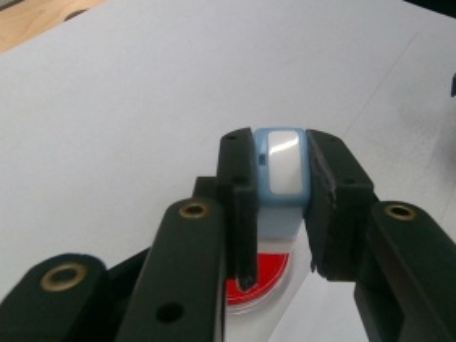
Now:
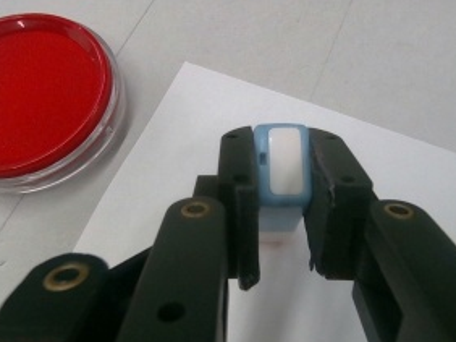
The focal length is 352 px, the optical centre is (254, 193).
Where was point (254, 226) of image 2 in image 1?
on the gripper
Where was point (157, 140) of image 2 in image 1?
[310, 293]
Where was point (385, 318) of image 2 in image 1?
on the gripper
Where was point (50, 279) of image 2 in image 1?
on the gripper
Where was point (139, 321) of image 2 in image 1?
on the gripper
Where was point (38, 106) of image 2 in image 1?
hidden
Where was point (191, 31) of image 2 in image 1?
hidden
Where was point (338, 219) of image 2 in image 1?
on the gripper
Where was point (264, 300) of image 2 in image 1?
out of view
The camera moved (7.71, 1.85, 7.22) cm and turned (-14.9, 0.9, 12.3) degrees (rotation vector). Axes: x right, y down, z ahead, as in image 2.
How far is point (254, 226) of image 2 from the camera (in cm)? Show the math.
Same point in image 1: it moves with the camera, so can't triangulate
Estimated depth ≈ 8.8 cm
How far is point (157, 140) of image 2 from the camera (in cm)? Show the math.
Same point in image 1: (310, 293)
Lens distortion: small
With the camera's turn undone = (310, 293) rotated by (14.9, -0.9, -12.3) degrees = (312, 186)
Shift in x = 312 - 157 = 155 px
Pixels from centre = 312 - 254 = 58 px
Depth = (focal length * move right - pixels from centre * move ahead) / shift = (352 * 7.71 - 58 * 7.22) / 155 = (2713.92 - 418.76) / 155 = 2295.16 / 155 = 14.8 cm
